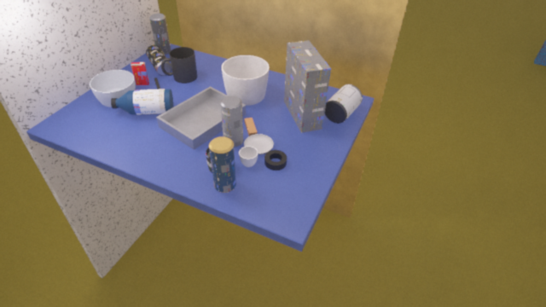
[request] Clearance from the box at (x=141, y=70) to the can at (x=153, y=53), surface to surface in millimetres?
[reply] 41
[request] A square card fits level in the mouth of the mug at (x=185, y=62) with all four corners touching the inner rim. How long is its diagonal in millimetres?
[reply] 77
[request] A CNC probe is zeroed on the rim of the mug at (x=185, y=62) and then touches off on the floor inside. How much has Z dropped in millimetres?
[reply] 86
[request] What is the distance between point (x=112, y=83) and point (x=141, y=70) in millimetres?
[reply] 100
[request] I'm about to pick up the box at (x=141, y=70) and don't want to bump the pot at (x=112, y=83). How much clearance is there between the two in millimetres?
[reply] 18
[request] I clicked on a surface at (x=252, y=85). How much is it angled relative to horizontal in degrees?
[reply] 85
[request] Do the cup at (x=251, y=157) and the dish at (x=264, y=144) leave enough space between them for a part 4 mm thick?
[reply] Yes.
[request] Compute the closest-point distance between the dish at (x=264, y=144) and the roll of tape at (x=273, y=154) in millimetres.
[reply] 7
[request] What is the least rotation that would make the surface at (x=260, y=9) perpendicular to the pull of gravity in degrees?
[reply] 90
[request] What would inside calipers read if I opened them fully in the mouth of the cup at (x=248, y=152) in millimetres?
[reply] 44
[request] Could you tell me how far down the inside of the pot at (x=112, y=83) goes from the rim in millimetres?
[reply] 58
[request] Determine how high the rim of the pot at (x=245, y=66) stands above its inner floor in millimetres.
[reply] 96
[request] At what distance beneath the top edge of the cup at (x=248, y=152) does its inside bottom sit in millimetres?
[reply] 35
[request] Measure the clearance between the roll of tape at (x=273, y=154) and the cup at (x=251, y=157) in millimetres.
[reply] 18
